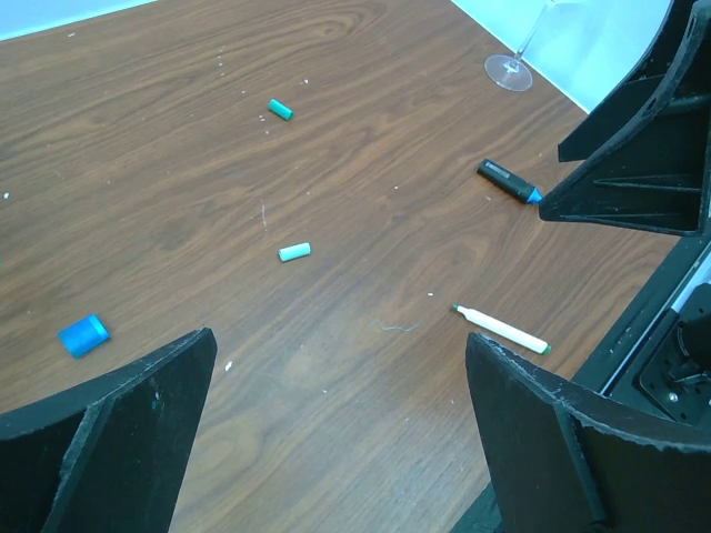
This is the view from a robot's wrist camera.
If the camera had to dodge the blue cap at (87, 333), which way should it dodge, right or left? right
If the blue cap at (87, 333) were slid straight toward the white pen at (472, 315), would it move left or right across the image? right
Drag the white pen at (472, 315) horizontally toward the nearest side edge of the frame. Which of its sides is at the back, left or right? left
